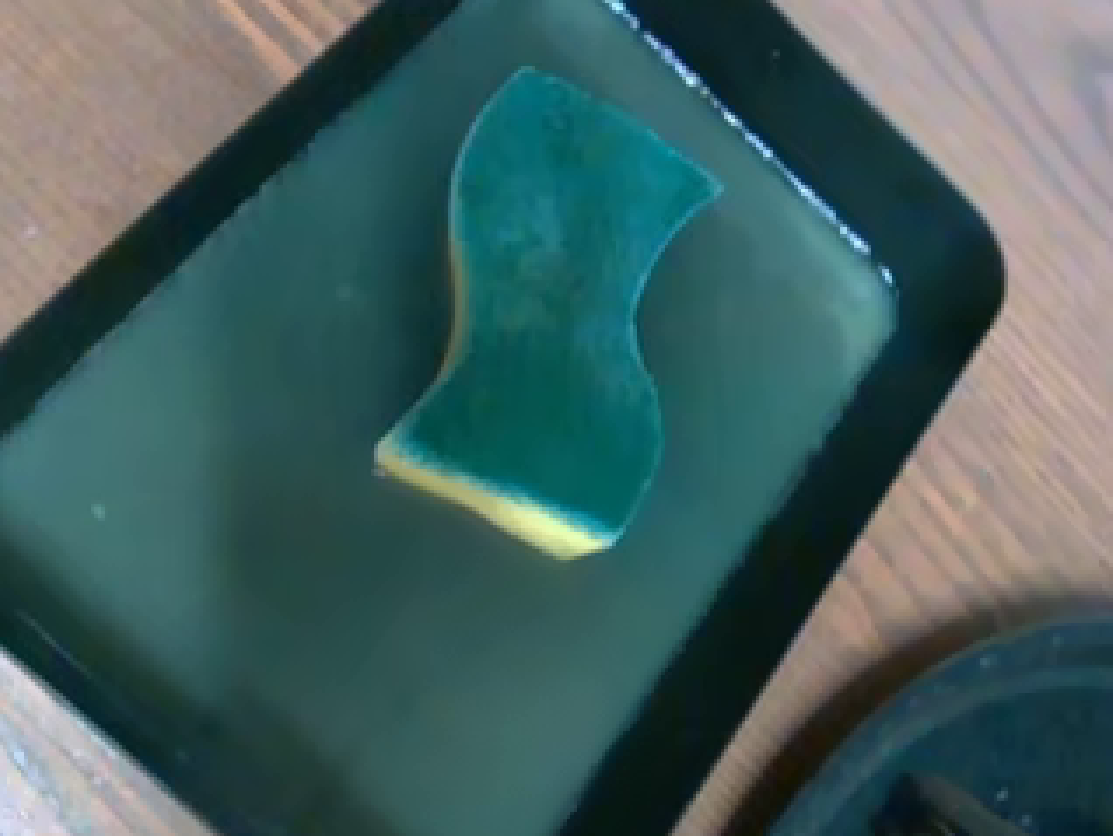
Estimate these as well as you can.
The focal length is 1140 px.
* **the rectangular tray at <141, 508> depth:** 27.8 cm.
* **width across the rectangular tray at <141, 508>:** 18.8 cm.
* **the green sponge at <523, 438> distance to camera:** 28.3 cm.
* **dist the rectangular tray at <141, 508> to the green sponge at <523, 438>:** 9.5 cm.
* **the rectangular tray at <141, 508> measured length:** 26.8 cm.
